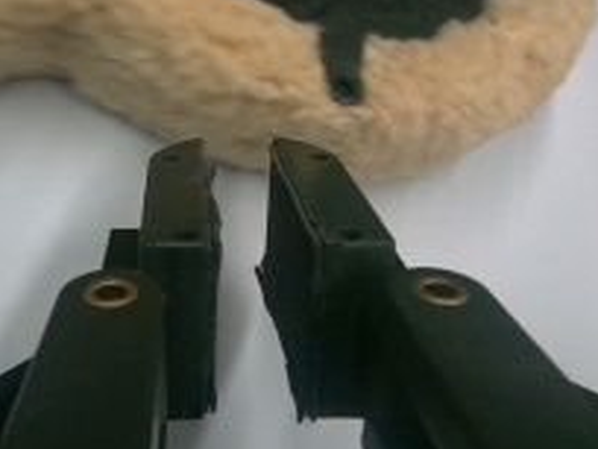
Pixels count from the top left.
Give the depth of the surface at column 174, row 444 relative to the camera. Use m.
0.10 m
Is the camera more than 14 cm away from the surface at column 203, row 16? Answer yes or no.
no
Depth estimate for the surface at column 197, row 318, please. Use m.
0.08 m
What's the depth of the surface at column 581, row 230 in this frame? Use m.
0.16 m
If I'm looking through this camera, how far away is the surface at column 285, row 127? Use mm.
106 mm
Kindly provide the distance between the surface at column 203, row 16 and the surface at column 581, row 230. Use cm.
10 cm
